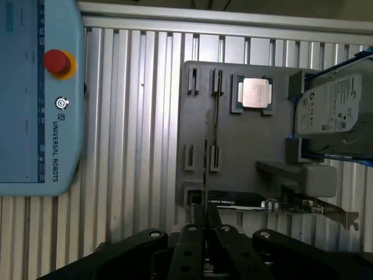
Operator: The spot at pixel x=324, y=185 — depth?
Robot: 21 cm
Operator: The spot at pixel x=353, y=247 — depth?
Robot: 36 cm
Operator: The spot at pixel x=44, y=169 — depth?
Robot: 30 cm
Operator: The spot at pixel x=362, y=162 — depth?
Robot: 22 cm
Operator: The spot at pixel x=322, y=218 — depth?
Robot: 36 cm
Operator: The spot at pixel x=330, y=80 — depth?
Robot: 27 cm
